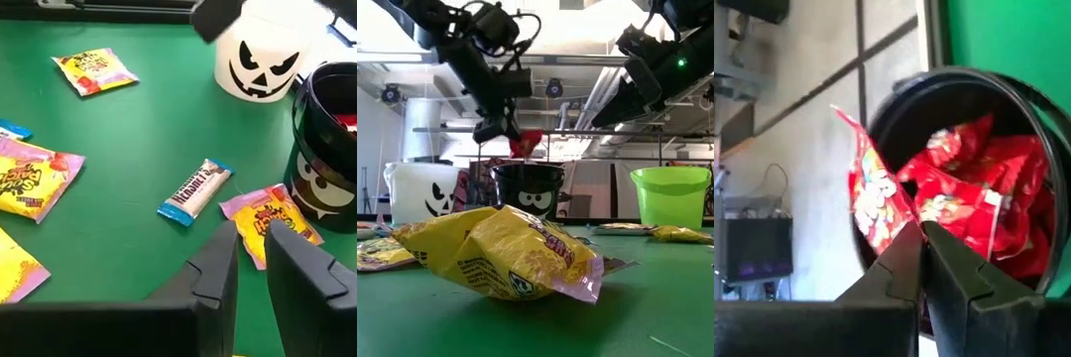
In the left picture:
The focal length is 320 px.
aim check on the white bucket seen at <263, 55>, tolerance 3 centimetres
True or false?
false
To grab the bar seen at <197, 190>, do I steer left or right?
left
